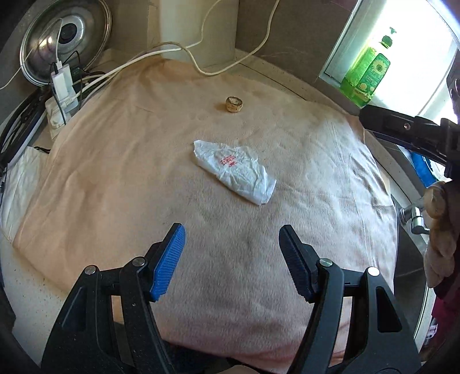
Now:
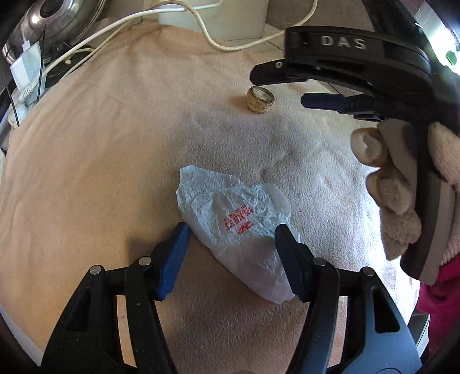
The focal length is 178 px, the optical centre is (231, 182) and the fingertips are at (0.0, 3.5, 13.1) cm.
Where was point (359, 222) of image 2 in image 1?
[308, 165]
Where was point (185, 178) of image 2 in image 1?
[197, 146]
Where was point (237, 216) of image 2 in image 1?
[227, 159]
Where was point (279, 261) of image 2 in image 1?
[254, 179]
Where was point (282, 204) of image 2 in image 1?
[252, 155]
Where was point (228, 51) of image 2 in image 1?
[210, 76]
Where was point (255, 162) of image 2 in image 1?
[235, 137]
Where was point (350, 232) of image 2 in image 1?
[301, 169]
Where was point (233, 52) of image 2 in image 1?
[214, 76]
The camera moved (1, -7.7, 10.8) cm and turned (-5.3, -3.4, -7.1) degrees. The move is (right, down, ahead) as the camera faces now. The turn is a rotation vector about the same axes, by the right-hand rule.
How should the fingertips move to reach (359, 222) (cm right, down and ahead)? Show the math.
In image 1: (308, 165)
Lens distortion: too large to triangulate
Depth by eye: about 14.7 cm
Right of the camera: about 13.4 cm
Down from the camera: about 4.2 cm
Offset = (right, down, depth) - fingertips = (13.4, 4.2, 14.7) - (0.0, 3.5, 13.1) = (13.4, 0.7, 1.6) cm
Between the fingers? no
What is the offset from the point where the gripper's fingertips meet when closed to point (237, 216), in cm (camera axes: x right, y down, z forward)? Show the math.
In image 1: (227, 159)
Lens distortion: small
With the camera's turn undone = (227, 159) rotated by (5.3, 3.4, 7.1) degrees = (242, 142)
Disparity in y = 142 - 216 = -74 px
Pixels from centre = 142 - 182 = -40 px
Depth = (focal length * move down - pixels from centre * move ahead) / disparity = (178 * (-7.7) - (-40) * 10.8) / (-74) = (-1370.6 - (-432)) / (-74) = -938.6 / (-74) = 12.7 cm
Right of the camera = (x - centre x) * depth / focal length = (237 - 231) * 12.7 / 178 = 0.4 cm
Down from the camera = (y - centre y) * depth / focal length = (216 - 182) * 12.7 / 178 = 2.4 cm
Offset = (right, down, depth) - fingertips = (0.4, 2.4, 12.7) - (0.0, 3.5, 13.1) = (0.4, -1.1, -0.4) cm
Between the fingers? maybe
